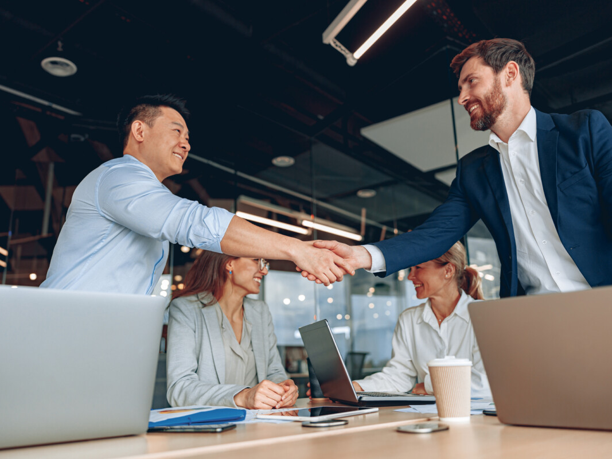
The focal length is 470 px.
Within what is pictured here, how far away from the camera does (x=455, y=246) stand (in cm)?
259

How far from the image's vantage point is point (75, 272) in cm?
171

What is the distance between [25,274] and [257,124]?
349 centimetres

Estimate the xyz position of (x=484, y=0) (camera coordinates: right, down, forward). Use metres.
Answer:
(1.25, -1.59, 3.25)

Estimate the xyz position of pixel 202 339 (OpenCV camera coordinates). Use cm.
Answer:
(-47, 50, 211)

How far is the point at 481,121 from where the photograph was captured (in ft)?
6.12

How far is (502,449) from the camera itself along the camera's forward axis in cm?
68

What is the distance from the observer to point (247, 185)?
5.73 meters

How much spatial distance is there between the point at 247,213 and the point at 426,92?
2.63 meters

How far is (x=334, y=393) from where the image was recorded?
1.70 metres

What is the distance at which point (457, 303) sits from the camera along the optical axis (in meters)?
2.40

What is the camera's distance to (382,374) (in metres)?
2.33

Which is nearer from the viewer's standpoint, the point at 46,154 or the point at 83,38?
the point at 83,38

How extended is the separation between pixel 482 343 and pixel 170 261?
5739 mm

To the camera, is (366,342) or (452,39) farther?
(366,342)

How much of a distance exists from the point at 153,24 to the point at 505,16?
8.54 feet

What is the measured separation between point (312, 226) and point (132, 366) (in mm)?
4757

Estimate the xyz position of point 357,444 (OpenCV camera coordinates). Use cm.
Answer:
(8, 35, 75)

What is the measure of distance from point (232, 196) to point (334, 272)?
4.06m

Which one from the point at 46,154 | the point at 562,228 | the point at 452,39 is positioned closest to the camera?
the point at 562,228

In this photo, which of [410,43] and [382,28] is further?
[410,43]

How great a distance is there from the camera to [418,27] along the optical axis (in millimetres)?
3615

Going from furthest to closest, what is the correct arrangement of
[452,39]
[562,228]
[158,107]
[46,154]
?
[46,154] > [452,39] > [158,107] > [562,228]
